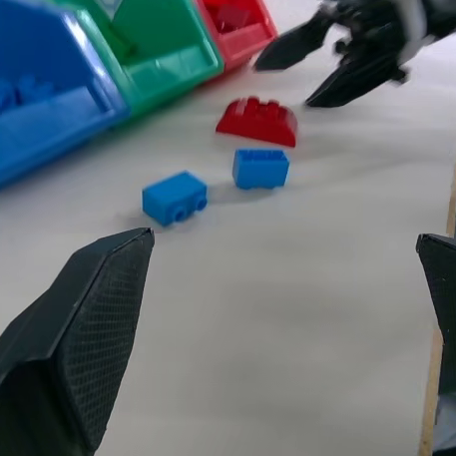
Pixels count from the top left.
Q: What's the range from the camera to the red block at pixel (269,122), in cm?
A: It's roughly 28.7 centimeters from the lens.
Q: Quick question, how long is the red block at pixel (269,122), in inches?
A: It's 2.2 inches long.
